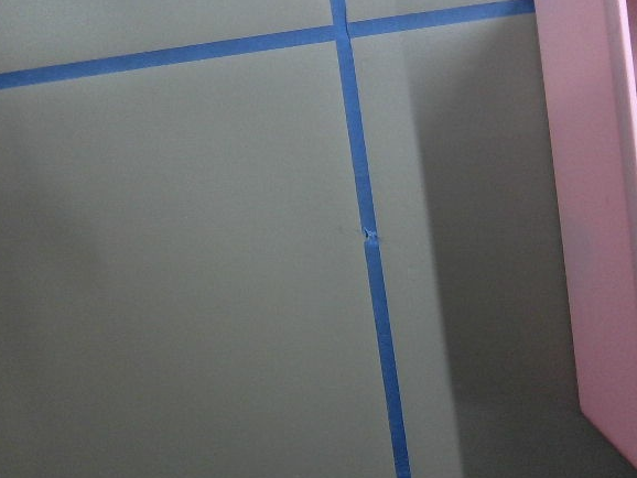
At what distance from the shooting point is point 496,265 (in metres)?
0.35

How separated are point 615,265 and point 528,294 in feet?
0.26

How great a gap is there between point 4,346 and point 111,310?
0.08 metres

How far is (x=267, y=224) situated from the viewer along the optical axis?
0.34 meters

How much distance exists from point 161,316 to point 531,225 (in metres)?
0.26

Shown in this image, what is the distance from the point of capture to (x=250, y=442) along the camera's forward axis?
35.2cm

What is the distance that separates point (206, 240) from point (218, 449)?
0.476ft

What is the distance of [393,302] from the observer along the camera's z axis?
0.35 m

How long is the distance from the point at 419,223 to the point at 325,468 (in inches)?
7.15

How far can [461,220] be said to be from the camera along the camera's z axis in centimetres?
34.5

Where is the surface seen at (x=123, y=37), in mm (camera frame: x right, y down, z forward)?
(-127, -131, 336)

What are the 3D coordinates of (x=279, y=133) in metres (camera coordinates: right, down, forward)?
(-0.026, -0.070, 0.340)

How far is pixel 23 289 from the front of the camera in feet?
1.13

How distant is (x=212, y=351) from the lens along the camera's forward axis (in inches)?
13.71

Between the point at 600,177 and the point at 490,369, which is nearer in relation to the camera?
the point at 600,177

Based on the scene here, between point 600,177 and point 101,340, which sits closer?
point 600,177

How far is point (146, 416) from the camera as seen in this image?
0.35m

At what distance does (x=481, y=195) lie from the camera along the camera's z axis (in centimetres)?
34.4

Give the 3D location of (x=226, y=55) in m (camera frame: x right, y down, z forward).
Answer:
(-0.060, -0.120, 0.337)

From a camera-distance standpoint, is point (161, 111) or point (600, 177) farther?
point (161, 111)

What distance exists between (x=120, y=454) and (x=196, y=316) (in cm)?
11.0
